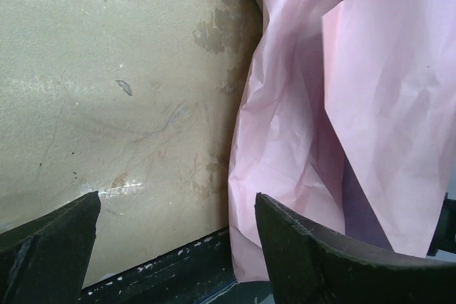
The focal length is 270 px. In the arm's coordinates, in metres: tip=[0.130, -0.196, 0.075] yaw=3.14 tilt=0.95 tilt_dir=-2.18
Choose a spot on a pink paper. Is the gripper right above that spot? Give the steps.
Pink paper: at (387, 93)
Where the gripper would land: (121, 178)
Offset right in the picture: about 0.151 m
Offset up in the picture: about 0.064 m
Picture right, in the arm's axes = (cos(yaw), sin(yaw)) = (cos(3.14), sin(3.14)) = (-1.000, 0.002)
Picture up, in the arm's axes = (-sin(yaw), cos(yaw)) = (-0.002, -1.000)
Move = offset right * picture right + offset up * picture up = 0.151 * (-1.000, 0.002) + 0.064 * (-0.002, -1.000) = (-0.151, -0.064) m
Goal = tip + move = (0.130, -0.196) + (-0.151, -0.064) = (-0.021, -0.260) m
Distance to move = sqrt((-0.151)^2 + (-0.064)^2) = 0.164 m
Lined up (within 0.02 m)? 0.164 >= 0.02, so no
